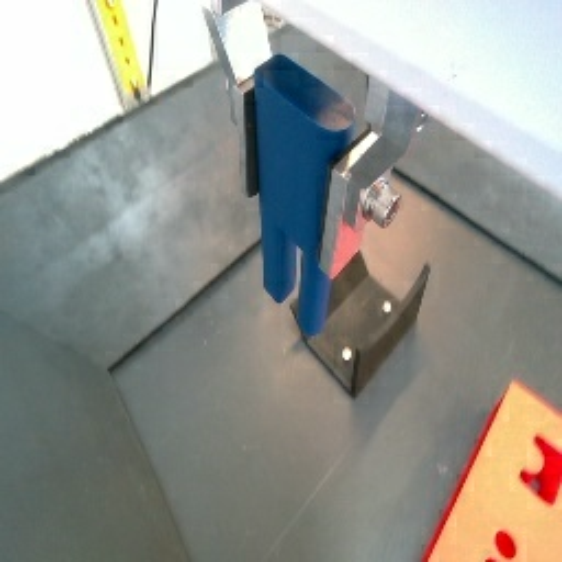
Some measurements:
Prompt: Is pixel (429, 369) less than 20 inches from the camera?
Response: Yes

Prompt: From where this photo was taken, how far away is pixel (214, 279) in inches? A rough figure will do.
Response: About 19 inches

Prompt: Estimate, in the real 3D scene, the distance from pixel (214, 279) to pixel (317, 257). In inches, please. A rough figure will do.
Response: About 14 inches

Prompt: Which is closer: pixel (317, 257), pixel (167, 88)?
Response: Pixel (317, 257)

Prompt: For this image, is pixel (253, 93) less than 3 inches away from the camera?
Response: No

